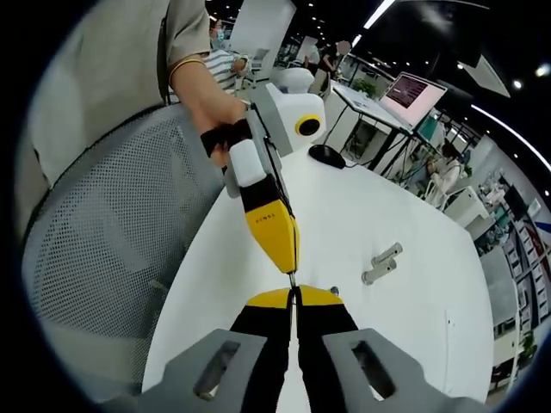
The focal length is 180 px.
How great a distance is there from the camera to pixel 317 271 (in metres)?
0.261

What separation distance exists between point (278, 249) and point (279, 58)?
5.823 m

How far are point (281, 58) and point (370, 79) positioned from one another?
259.4cm

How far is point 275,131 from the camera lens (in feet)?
0.536

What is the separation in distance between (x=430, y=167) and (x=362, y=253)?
2.086 metres

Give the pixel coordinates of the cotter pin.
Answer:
(292, 277)

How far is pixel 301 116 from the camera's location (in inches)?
6.11

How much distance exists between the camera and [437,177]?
59.82 inches

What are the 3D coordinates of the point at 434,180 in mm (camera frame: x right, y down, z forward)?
(1680, -307, 1561)

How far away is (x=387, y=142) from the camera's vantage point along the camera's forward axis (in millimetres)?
729

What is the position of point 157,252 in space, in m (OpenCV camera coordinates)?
(-0.185, 0.065, 0.206)

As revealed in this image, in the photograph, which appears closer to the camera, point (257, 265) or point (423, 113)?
point (257, 265)

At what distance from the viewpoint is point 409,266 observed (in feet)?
1.074

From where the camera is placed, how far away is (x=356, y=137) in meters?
2.389

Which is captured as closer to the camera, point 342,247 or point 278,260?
point 278,260

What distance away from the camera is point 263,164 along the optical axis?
0.401 ft

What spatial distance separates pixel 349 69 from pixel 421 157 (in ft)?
10.028

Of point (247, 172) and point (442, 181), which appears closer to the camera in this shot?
point (247, 172)
